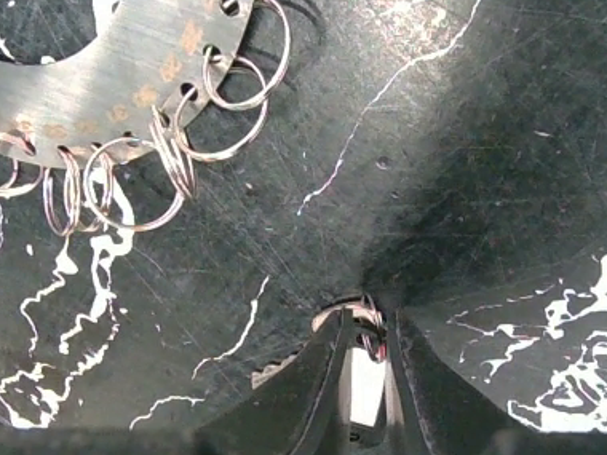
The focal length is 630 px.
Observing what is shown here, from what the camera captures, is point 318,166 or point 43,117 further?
point 43,117

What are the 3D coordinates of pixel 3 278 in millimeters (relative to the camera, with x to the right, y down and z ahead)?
(-95, 17, 211)

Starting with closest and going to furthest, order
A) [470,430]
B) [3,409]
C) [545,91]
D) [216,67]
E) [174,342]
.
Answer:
1. [470,430]
2. [545,91]
3. [216,67]
4. [174,342]
5. [3,409]

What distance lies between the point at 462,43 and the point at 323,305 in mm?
77

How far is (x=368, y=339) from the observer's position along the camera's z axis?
0.523 ft

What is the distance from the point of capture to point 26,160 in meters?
0.175

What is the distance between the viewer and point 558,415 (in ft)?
0.500

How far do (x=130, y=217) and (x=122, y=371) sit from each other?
63mm

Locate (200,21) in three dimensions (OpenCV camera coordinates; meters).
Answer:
(-0.021, -0.043, 0.135)

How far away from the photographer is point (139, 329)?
0.650ft

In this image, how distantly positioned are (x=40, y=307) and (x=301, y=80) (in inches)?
5.00

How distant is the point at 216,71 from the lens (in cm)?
13.8

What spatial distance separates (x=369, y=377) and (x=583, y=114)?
0.290 ft

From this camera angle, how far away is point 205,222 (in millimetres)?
166

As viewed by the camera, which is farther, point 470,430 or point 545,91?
point 545,91

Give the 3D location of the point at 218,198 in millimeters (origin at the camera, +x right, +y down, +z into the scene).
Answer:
(-21, -7, 160)

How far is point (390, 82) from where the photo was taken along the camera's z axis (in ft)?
0.418

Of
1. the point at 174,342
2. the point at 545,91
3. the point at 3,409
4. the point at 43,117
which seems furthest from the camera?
the point at 3,409

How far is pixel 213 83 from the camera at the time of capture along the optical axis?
0.140 metres

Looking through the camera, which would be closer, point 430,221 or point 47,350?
point 430,221

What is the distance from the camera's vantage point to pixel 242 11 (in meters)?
0.129

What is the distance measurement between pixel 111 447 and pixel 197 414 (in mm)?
184

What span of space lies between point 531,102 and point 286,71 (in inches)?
2.02
